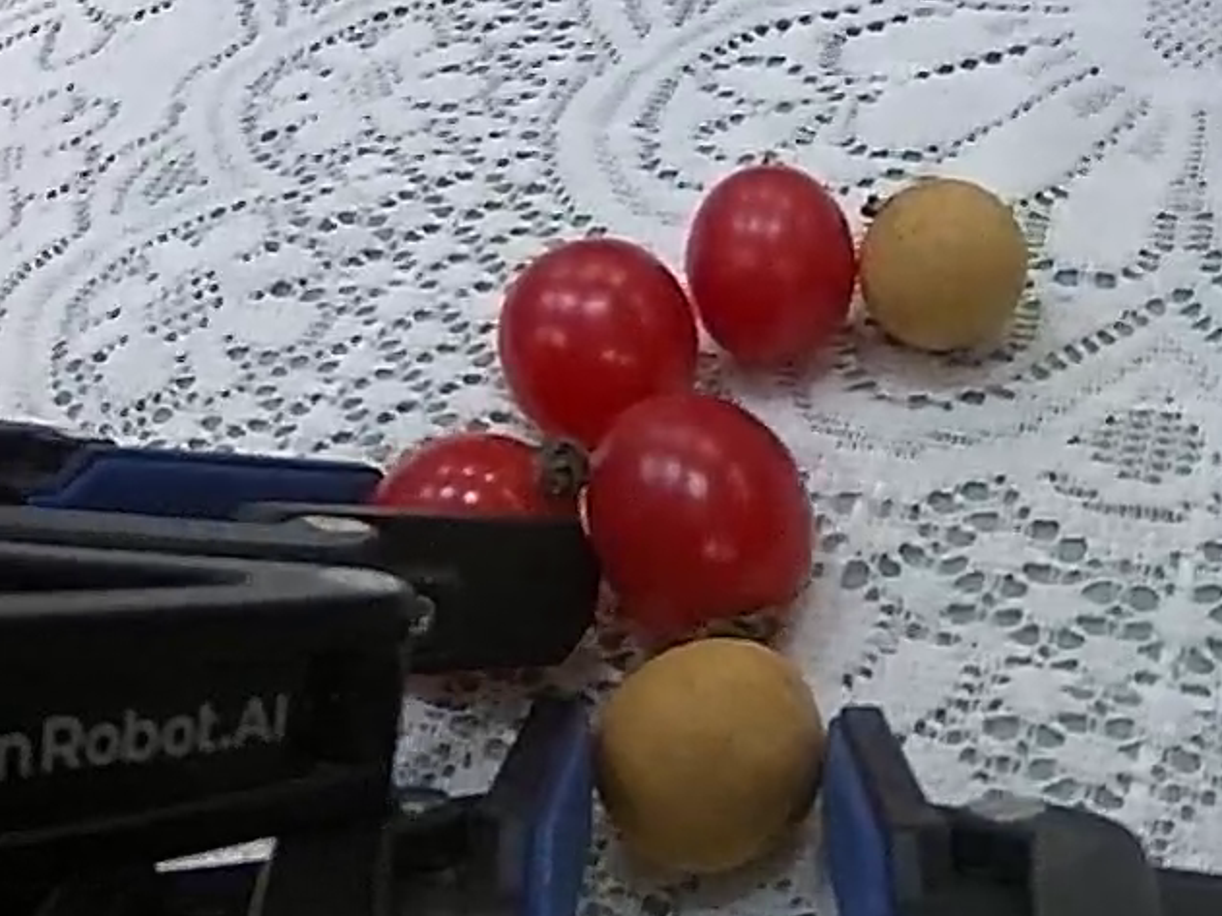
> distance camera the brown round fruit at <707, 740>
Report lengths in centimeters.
14.9 centimeters
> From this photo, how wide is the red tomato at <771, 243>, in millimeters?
26 millimeters
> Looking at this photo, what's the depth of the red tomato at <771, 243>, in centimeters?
21.6 centimeters
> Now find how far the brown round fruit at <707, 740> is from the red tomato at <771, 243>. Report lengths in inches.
3.5 inches
